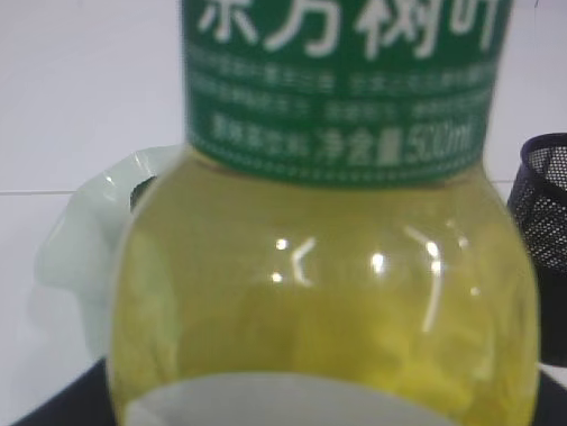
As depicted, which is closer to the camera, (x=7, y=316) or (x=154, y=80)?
(x=7, y=316)

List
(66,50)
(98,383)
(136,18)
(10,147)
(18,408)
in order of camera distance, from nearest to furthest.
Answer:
(98,383)
(18,408)
(10,147)
(66,50)
(136,18)

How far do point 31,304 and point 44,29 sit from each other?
0.50 m

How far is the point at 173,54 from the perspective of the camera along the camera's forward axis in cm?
66.2

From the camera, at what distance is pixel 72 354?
0.29 metres

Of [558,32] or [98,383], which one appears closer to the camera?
[98,383]

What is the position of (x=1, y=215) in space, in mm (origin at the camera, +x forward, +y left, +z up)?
(383, 190, -1)

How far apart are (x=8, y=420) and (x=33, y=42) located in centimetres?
53.0

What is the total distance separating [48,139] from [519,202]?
1.232 feet

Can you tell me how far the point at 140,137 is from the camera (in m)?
0.49

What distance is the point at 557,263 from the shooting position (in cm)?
27.3

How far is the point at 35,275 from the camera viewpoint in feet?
1.10

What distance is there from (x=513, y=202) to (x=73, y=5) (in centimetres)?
72.1

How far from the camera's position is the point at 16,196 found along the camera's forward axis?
15.84 inches

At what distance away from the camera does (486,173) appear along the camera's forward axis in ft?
1.53

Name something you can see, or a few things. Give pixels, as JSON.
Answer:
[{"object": "bottle", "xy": [323, 273]}]

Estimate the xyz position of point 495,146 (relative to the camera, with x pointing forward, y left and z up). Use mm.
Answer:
(516, -201, 63)

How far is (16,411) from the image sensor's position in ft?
0.86
